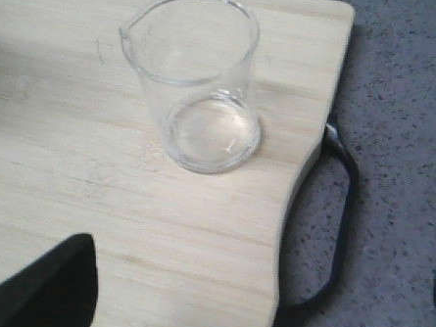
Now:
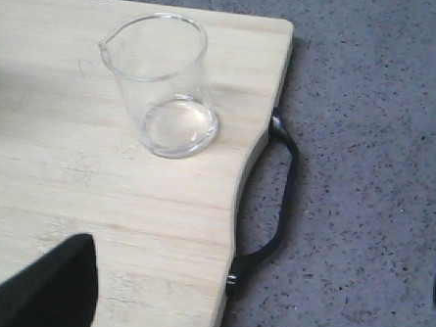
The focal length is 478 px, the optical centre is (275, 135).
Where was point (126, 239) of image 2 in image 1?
[144, 279]
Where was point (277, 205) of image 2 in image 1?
[330, 237]
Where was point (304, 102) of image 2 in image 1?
[363, 106]
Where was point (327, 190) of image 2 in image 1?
[392, 222]
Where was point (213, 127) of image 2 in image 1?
[255, 137]
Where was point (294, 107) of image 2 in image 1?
[351, 112]
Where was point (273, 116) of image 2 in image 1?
[329, 125]
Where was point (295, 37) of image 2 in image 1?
[355, 25]
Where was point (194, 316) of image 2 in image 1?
out of view
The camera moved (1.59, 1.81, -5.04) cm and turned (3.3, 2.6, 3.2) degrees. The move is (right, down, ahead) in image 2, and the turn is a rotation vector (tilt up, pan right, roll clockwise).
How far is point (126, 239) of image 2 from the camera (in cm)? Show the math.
Same point in image 1: (144, 279)
Lens distortion: small
Without the rotation = (144, 279) rotated by (-3.3, -2.6, -3.2) degrees = (127, 320)
Shift in y = 320 − 239 = 81 px
Pixels from centre = 320 − 135 = 185 px
Depth = (focal length × move down − pixels from centre × move ahead) / shift = (478 × 1.81 − 185 × (-5.04)) / 81 = (865.18 − (-932.4)) / 81 = 1797.58 / 81 = 22.2 cm
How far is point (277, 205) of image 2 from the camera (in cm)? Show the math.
Same point in image 1: (330, 237)
Lens distortion: small
Without the rotation = (330, 237) rotated by (-3.3, -2.6, -3.2) degrees = (315, 263)
Shift in y = 263 − 205 = 58 px
Pixels from centre = 263 − 135 = 128 px
Depth = (focal length × move down − pixels from centre × move ahead) / shift = (478 × 1.81 − 128 × (-5.04)) / 58 = (865.18 − (-645.12)) / 58 = 1510.3 / 58 = 26.0 cm
